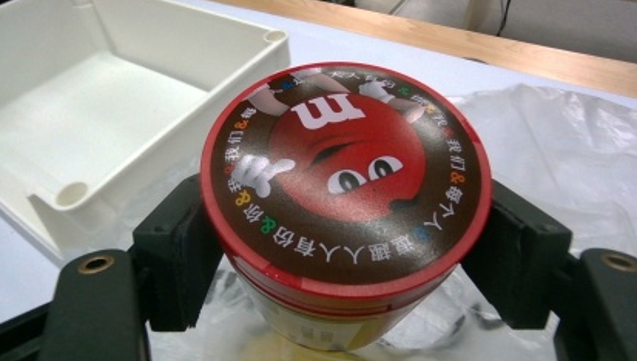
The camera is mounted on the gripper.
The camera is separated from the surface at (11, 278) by 23.2 cm.
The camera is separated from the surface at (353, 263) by 6.3 cm.
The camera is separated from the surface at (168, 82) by 36.8 cm.
